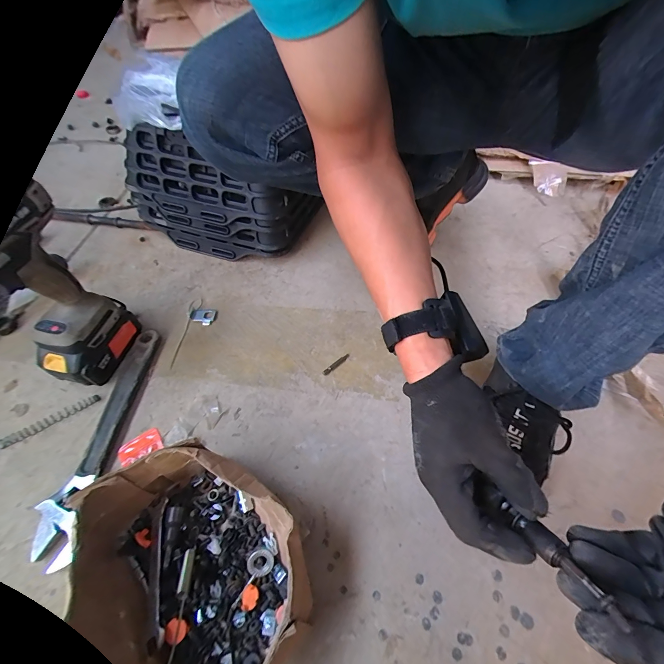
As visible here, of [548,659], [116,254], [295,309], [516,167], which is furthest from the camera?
[516,167]

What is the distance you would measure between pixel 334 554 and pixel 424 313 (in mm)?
274

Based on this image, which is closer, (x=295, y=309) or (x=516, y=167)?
(x=295, y=309)

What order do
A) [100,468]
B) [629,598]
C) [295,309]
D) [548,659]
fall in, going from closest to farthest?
[629,598], [548,659], [100,468], [295,309]

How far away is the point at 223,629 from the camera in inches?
12.28

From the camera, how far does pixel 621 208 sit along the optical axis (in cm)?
22.0

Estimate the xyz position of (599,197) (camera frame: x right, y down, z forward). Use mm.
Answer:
(599, -302, 733)

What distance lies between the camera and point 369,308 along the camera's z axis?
546 millimetres

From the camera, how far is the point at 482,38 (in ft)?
1.069

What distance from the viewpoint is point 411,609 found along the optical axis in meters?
0.325

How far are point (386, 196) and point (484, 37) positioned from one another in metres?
0.195

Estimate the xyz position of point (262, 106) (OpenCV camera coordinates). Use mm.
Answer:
(-66, -216, 313)

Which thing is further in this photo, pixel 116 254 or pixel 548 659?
pixel 116 254

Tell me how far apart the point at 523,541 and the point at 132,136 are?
2.419ft

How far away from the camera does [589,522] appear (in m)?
0.371

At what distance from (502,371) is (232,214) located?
459 mm

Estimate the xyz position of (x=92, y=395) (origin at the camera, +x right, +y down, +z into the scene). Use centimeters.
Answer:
(-34.0, 8.9, 46.4)

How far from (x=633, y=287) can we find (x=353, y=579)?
0.355m

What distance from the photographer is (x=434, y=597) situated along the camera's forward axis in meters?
0.329

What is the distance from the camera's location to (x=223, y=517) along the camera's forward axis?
364 mm

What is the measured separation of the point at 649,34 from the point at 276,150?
0.961 feet

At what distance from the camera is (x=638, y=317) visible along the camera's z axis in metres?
0.205

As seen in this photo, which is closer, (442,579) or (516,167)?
(442,579)
